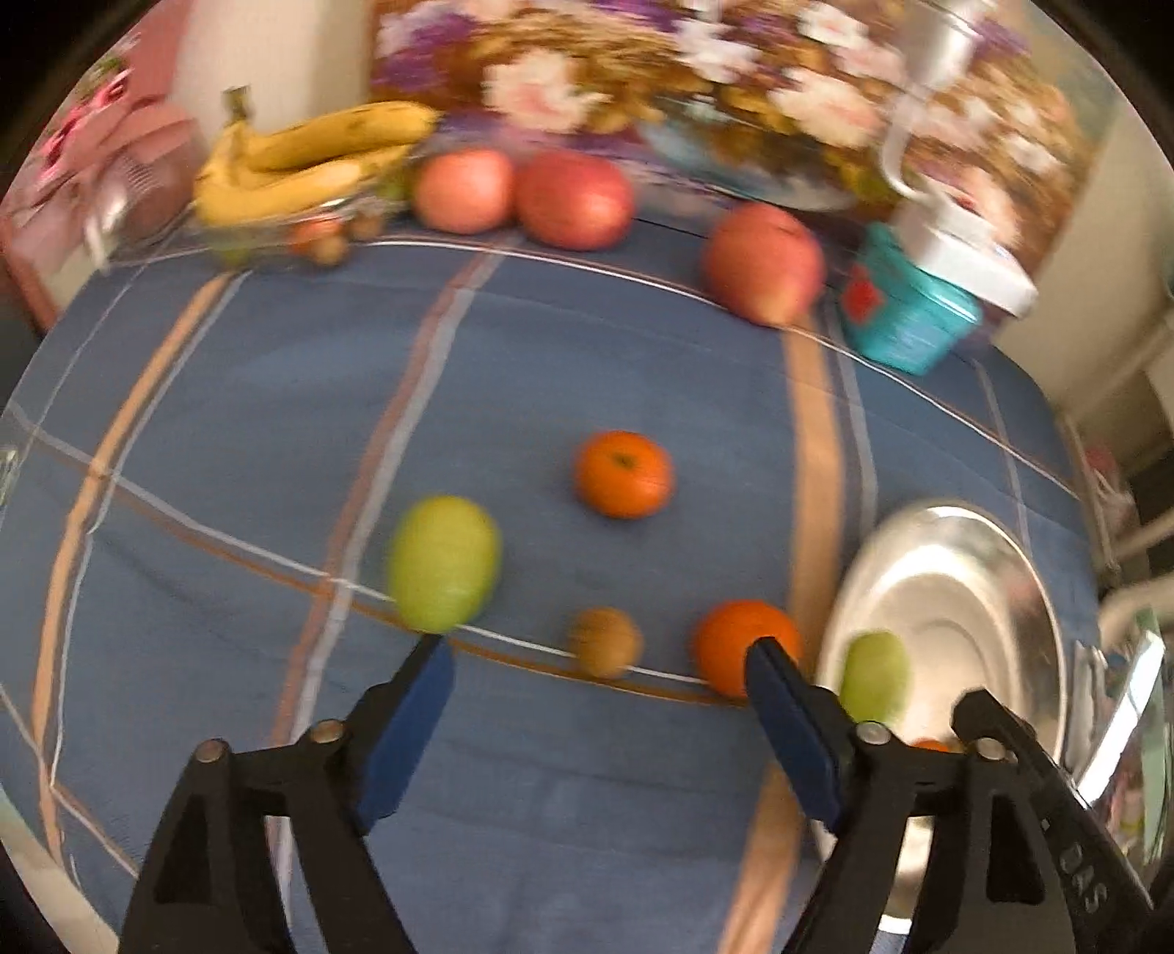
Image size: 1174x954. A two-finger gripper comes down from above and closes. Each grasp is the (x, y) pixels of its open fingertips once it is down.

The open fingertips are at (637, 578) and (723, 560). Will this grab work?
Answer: No

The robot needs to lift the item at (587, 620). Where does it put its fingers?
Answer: [[566, 594], [634, 696]]

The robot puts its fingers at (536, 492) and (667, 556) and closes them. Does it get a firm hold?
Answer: No

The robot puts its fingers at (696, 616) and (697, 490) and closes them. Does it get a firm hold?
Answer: No

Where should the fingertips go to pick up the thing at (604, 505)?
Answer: [[553, 458], [682, 511]]

